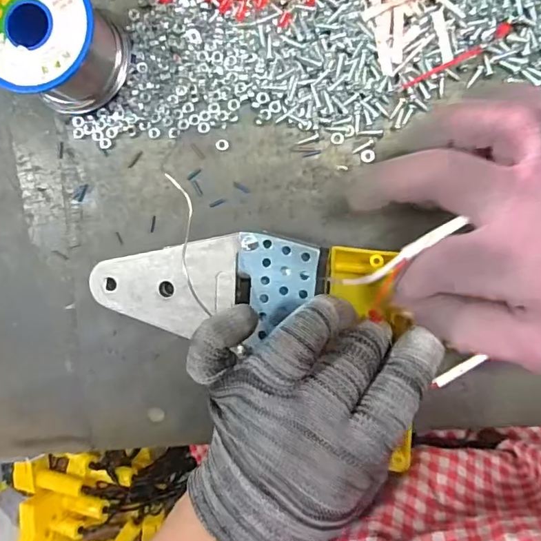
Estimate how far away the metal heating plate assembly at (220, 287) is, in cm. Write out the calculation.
Opposite edges: (94, 265), (323, 290)
True span ≈ 13.1 cm
Span in pixels = √((323 - 94)² + (290 - 265)²) = 230 px
Focal length ≈ 490 px
Depth = focal length · true span / span in pixels = 490 · 13.1 / 230 = 27.9 cm
